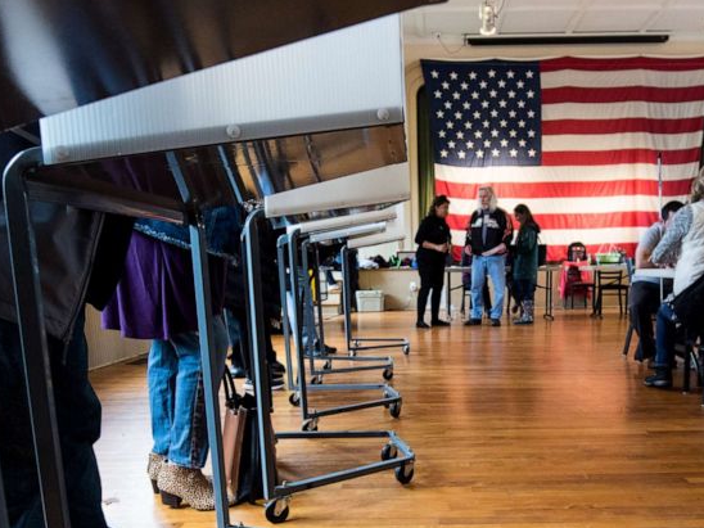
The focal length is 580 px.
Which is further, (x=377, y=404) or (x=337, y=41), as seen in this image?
(x=377, y=404)

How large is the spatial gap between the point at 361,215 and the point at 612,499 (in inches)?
55.6

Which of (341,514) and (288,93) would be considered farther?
(341,514)

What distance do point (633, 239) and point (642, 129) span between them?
1.52 metres

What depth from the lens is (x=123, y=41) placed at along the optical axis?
479mm

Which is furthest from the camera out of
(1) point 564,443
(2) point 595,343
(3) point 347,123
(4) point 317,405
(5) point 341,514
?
(2) point 595,343

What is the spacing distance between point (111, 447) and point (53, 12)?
6.98 feet

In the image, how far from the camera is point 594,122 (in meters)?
7.83

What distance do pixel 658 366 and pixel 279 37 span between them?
9.63 ft

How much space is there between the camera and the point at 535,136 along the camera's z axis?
311 inches

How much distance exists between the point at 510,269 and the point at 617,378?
3541mm

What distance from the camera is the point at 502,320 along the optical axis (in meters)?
6.26

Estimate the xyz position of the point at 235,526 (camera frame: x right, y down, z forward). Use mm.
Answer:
(-244, 566, 1254)

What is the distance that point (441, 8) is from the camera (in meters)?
7.25

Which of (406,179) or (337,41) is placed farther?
(406,179)

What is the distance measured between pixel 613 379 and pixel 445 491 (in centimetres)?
181

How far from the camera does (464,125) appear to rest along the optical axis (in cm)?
803

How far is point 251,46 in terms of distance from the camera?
20.0 inches

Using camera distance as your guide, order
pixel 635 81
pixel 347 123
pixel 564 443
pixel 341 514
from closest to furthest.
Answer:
1. pixel 347 123
2. pixel 341 514
3. pixel 564 443
4. pixel 635 81

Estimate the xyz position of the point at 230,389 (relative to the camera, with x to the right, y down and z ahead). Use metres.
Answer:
(-0.31, 0.34, 1.58)

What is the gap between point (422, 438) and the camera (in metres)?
2.13

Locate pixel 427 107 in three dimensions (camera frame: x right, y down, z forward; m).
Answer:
(1.11, -2.18, 8.36)

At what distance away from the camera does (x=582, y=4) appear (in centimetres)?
706
